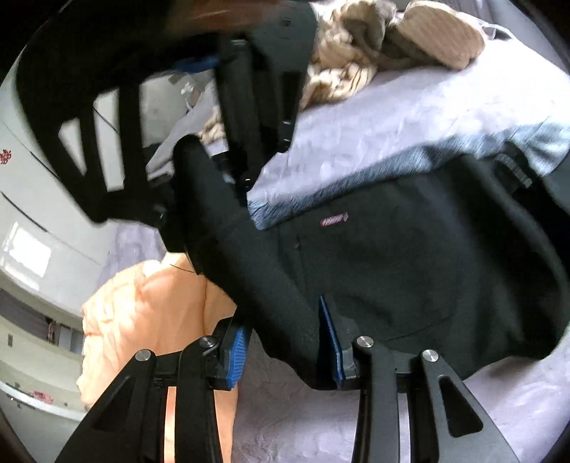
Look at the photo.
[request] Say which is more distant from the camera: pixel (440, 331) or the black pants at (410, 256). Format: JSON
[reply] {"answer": "black pants at (410, 256)"}
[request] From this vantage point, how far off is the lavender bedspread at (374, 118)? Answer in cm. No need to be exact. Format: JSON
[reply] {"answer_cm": 24}
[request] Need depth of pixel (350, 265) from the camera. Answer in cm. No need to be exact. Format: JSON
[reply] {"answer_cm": 15}
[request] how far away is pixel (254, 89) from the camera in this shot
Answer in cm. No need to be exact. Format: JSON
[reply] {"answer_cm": 8}
